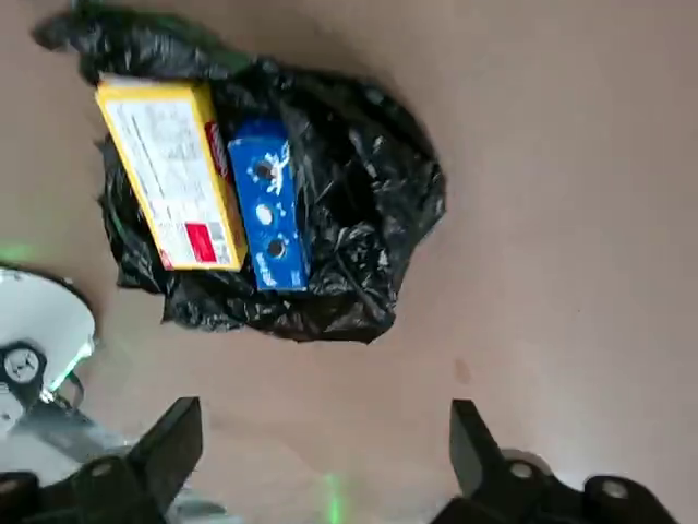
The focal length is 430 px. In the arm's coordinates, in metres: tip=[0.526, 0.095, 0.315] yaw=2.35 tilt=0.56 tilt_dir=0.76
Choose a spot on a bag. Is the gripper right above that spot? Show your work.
Bag: pixel (360, 197)
Going straight down, the gripper lands at: (348, 147)
Gap right in the image ≈ 0.009 m
Gap up in the image ≈ -0.041 m
Image right, in the arm's axes = (cos(yaw), sin(yaw)) = (cos(2.35), sin(2.35)) = (-0.703, 0.711)
Image up, in the arm's axes = (-sin(yaw), cos(yaw)) = (-0.711, -0.703)
Move = gap right · image right + gap up · image up = 0.009 · (-0.703, 0.711) + (-0.041) · (-0.711, -0.703) = (0.023, 0.035) m
Target = tip + move = (0.526, 0.095) + (0.023, 0.035) = (0.549, 0.130) m
Distance to move = √(0.023² + 0.035²) = 0.042 m
Lined up (within 0.02 m)? 0.042 ≥ 0.02, so no
